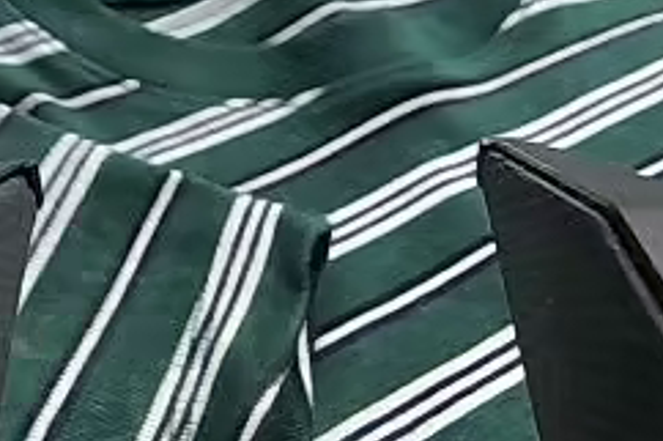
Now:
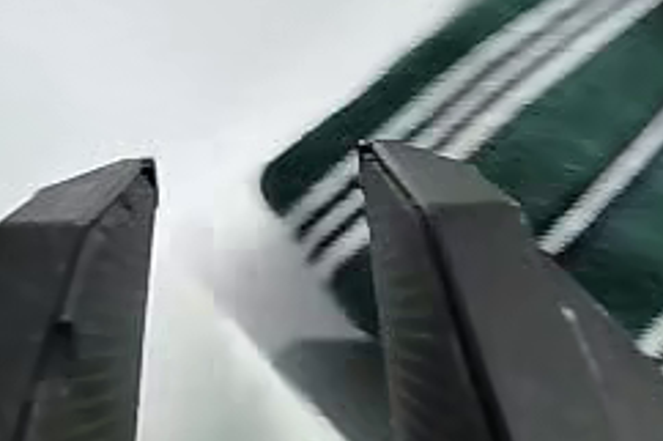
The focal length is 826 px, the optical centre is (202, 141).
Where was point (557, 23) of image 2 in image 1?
moved
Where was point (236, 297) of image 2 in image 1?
out of view
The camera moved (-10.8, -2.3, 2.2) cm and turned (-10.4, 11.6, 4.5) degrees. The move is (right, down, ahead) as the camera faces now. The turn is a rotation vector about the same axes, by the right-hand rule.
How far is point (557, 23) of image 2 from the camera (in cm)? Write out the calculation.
Same point in image 1: it moved, so can't triangulate
Depth by eye: about 15.9 cm
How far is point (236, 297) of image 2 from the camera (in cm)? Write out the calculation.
Same point in image 1: out of view, so can't triangulate
Depth by eye: about 13.0 cm
